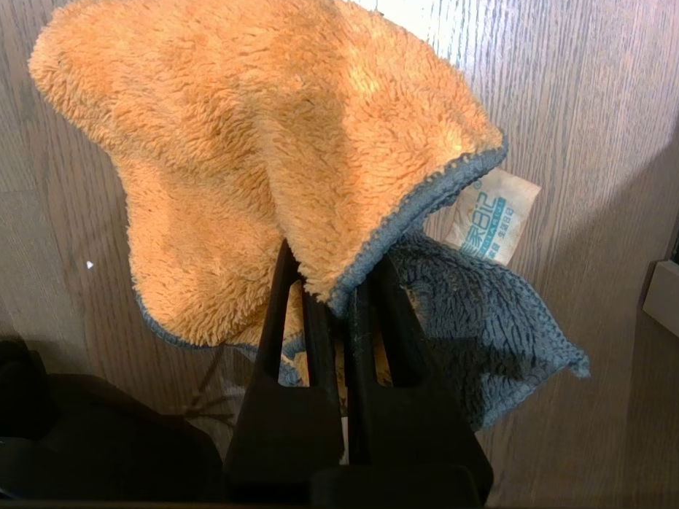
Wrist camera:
In the depth comparison of the spot at pixel (669, 411) and the spot at pixel (645, 17), the closer one is the spot at pixel (645, 17).
Looking at the spot at pixel (175, 402) and the spot at pixel (451, 25), what sits nearer the lens is the spot at pixel (451, 25).
From the viewpoint of this photo, the spot at pixel (164, 352) is 49.9 cm away.
In camera coordinates, the spot at pixel (105, 225) has a depth of 43.6 cm.
Looking through the camera, the spot at pixel (623, 60) is about 43.9 cm away.
From the spot at pixel (164, 352) to the spot at pixel (623, 60) it is 53.1 cm.
